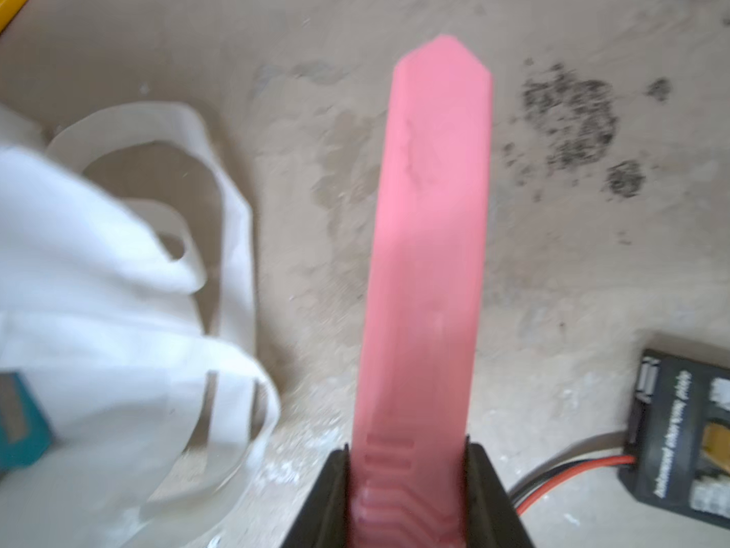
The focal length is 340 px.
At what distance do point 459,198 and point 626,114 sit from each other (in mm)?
167

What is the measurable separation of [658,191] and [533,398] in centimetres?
12.4

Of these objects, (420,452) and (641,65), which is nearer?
(420,452)

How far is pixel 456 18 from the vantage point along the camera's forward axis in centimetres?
20.1

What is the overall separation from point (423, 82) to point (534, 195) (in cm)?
13.2

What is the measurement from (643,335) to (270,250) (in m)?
0.216

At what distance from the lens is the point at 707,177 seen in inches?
6.48

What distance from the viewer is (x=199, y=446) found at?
22.8 cm

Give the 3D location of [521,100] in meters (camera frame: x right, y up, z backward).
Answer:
(0.090, 0.093, -0.189)

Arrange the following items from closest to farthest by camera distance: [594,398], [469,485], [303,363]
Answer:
[469,485], [594,398], [303,363]

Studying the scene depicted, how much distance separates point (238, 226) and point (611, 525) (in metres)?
0.264

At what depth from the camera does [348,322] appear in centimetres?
20.8

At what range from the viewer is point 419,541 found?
3.09 inches

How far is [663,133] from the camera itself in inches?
6.72

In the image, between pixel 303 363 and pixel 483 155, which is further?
pixel 303 363

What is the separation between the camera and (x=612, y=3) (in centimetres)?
18.0

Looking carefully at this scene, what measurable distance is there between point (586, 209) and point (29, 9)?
40.8 cm

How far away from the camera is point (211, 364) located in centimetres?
21.8

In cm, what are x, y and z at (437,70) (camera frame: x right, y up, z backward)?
(1.8, 4.5, -8.1)

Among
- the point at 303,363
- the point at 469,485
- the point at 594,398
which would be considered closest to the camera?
the point at 469,485

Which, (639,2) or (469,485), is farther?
(639,2)

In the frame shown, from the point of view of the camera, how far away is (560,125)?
0.602 feet

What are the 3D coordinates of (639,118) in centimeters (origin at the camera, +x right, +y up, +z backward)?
(15.0, 7.9, -17.4)
